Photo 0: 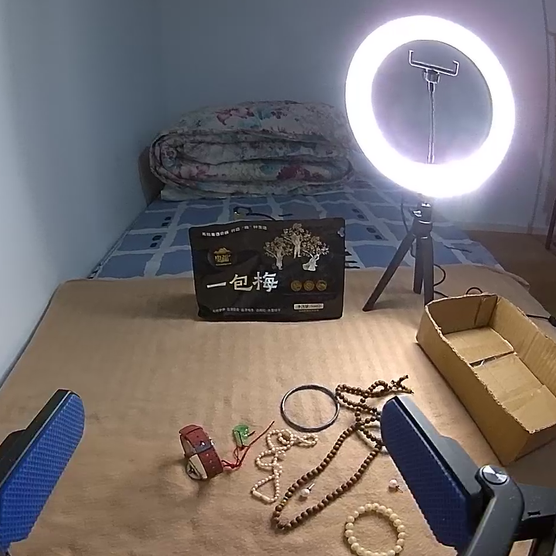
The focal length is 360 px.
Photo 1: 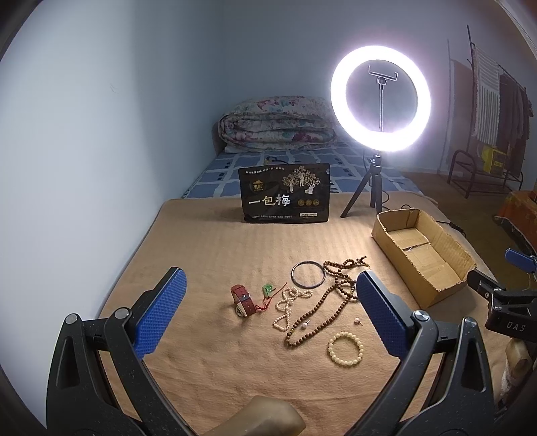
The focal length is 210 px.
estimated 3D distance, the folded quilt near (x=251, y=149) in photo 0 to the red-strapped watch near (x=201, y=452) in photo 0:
1.06 m
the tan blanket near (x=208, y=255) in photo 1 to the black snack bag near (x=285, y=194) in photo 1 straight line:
0.25 m
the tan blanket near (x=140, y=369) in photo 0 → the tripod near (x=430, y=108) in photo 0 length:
0.55 m
